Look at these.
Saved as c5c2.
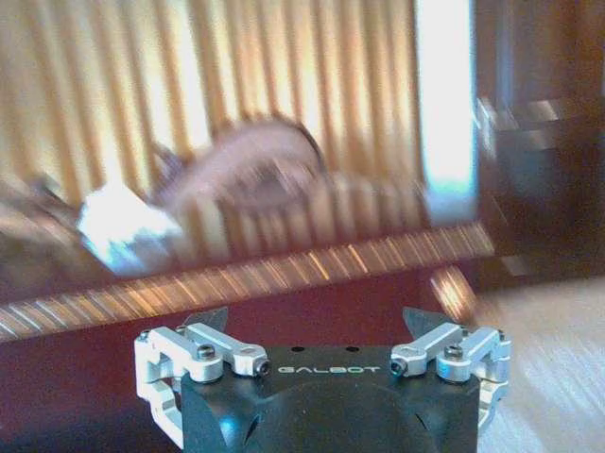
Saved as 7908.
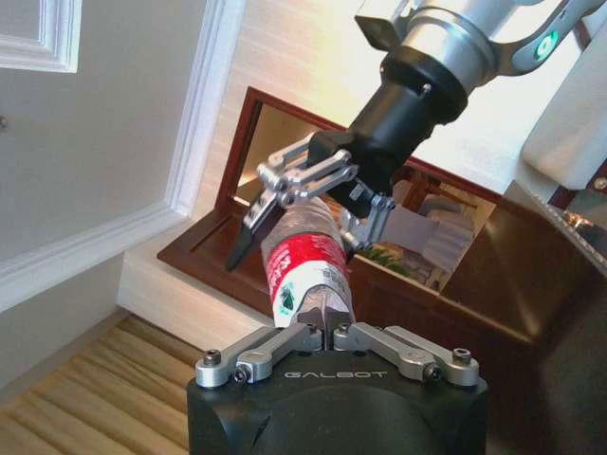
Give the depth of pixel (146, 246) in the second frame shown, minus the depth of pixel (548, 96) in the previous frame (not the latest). 92cm
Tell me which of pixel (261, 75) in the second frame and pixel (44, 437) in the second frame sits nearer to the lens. pixel (44, 437) in the second frame
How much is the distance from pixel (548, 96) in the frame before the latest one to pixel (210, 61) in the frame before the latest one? approximately 180cm
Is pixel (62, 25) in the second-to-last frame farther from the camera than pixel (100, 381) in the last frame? no
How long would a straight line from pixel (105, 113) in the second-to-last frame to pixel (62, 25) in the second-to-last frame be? approximately 50cm
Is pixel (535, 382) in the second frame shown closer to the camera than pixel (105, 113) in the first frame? yes
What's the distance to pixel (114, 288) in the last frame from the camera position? approximately 241cm
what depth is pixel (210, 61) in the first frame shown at approximately 224cm
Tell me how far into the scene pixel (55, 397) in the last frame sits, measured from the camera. approximately 224cm
